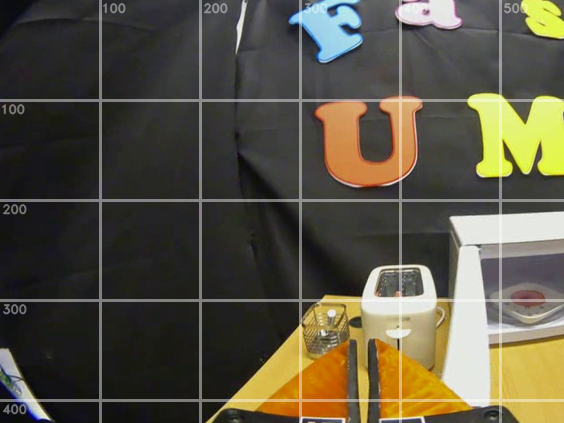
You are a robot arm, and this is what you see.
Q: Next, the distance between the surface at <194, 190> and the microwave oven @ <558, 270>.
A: Approximately 37.8 inches.
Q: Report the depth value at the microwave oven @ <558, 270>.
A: Approximately 16.0 inches.
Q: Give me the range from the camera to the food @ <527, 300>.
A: Approximately 15.6 inches.
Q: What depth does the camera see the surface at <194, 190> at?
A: Approximately 29.6 inches.
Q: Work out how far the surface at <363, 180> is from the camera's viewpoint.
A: Approximately 30.8 inches.
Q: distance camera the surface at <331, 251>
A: Approximately 32.5 inches.
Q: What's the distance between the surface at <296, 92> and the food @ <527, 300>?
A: Approximately 36.0 inches.
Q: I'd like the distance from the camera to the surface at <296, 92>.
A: Approximately 33.0 inches.
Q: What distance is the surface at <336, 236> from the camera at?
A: Approximately 32.2 inches.
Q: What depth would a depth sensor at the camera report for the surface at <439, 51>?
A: Approximately 26.5 inches.
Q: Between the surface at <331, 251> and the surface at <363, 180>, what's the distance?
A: Approximately 10.2 inches.
